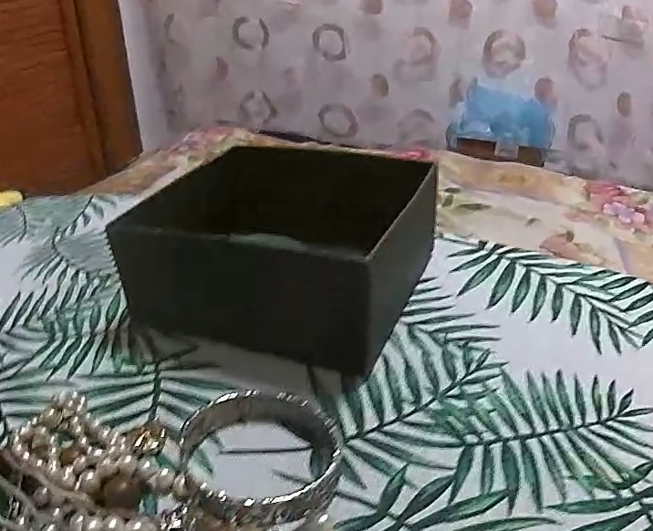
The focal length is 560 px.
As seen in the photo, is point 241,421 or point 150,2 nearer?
point 241,421

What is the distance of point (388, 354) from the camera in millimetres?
250

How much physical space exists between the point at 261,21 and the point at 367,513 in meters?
2.18

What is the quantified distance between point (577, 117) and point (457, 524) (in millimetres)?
2023

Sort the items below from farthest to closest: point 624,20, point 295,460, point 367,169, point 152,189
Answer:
point 624,20 → point 152,189 → point 367,169 → point 295,460

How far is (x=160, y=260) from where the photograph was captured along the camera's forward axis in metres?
0.24

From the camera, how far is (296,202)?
1.128 feet

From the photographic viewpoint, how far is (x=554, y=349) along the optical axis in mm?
254

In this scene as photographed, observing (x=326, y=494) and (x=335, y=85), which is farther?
(x=335, y=85)

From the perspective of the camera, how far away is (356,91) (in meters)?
2.11

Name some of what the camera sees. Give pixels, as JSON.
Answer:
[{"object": "silver bangle", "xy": [264, 452]}, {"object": "pearl necklace", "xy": [81, 452]}]

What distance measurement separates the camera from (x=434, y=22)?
191.3 cm

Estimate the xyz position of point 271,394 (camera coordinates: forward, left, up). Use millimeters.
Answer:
(215, 21, -50)

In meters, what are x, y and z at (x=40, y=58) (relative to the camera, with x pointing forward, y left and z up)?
(1.158, 0.634, 0.532)

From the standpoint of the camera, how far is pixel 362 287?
0.696 feet

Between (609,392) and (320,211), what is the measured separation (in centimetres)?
19.1

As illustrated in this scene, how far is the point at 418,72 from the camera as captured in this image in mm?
2010

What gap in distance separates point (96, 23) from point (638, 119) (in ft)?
5.75
